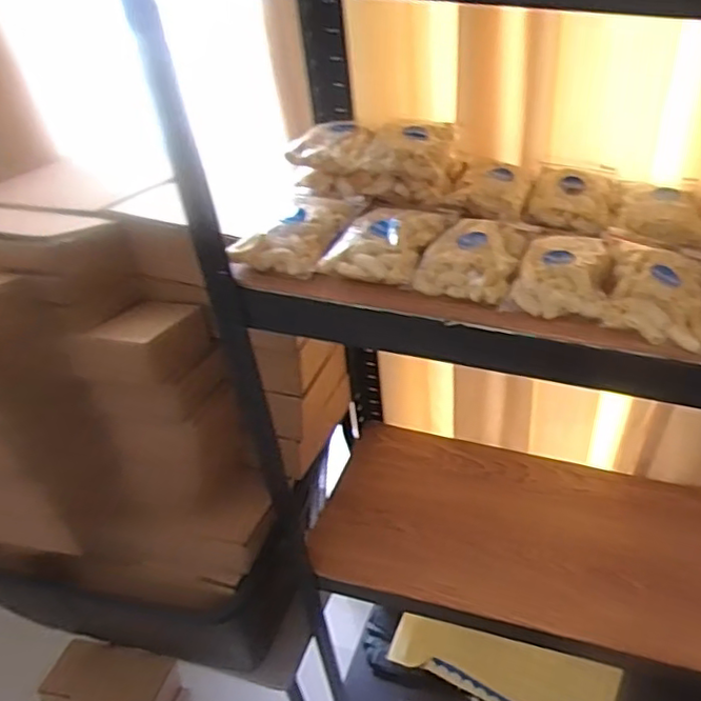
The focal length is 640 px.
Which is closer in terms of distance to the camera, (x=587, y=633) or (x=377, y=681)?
(x=587, y=633)

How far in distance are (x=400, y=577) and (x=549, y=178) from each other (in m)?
0.59

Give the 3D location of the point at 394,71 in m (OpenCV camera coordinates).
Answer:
(0.058, -0.337, 0.765)

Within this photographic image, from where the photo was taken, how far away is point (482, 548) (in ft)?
3.08

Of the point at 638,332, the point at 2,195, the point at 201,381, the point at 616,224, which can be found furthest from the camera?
the point at 2,195

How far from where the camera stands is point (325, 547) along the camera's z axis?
0.93 m

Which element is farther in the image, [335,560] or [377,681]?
[377,681]

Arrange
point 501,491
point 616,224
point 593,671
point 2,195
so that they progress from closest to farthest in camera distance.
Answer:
point 616,224, point 2,195, point 501,491, point 593,671

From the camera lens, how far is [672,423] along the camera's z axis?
0.91 m

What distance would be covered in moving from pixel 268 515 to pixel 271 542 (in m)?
0.05

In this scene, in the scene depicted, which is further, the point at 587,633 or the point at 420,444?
the point at 420,444

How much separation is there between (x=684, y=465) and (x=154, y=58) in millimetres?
895

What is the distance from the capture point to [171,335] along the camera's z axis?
2.408 feet

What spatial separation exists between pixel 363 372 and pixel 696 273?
59.5cm

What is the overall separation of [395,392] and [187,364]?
41.6 centimetres

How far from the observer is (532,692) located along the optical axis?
118.1 cm

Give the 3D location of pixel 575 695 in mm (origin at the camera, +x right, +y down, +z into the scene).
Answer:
(436, 663, 1171)

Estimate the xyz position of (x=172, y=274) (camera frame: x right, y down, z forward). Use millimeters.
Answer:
(-202, -91, 803)

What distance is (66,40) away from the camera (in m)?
1.00

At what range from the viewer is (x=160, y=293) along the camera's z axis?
80.7cm

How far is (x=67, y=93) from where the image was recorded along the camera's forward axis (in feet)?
3.39

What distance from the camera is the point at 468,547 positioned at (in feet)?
3.09

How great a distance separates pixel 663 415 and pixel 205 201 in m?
0.73
